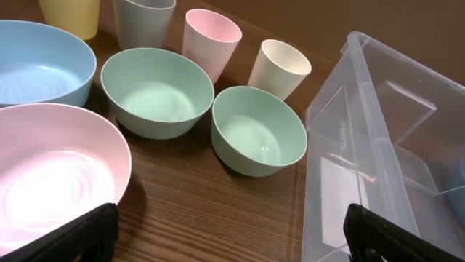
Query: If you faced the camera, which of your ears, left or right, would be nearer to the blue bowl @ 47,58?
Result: Right.
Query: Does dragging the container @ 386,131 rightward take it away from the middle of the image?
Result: Yes.
